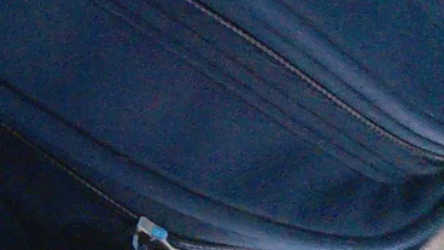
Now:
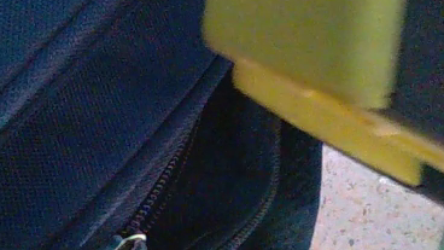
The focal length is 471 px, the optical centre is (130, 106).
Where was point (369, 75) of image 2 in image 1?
out of view
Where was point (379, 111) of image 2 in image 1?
out of view
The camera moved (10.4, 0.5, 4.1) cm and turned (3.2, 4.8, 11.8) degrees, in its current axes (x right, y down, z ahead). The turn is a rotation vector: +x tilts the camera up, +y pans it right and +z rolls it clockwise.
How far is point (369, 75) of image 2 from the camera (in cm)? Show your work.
Same point in image 1: out of view, so can't triangulate
Depth by eye ≈ 5.7 cm
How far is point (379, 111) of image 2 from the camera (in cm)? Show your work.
Same point in image 1: out of view, so can't triangulate
Depth by eye ≈ 5.6 cm
